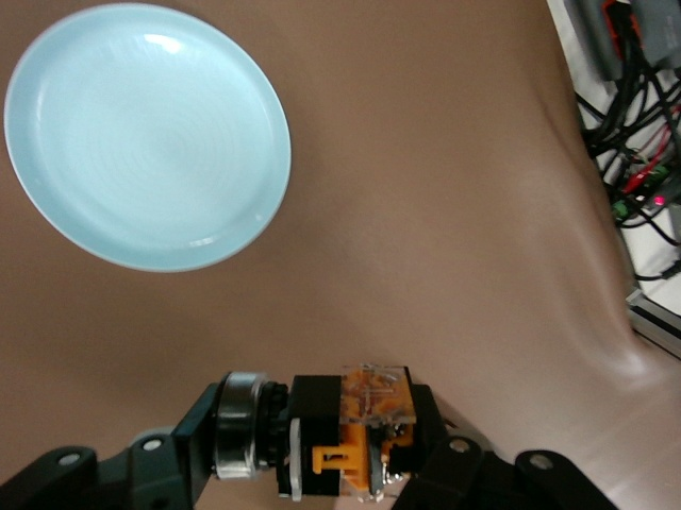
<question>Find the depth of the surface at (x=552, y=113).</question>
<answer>About 40.0 cm.</answer>
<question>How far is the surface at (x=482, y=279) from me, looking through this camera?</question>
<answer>The depth is 46.6 cm.</answer>
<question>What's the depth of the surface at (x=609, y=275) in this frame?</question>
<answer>It's about 53.0 cm away.</answer>
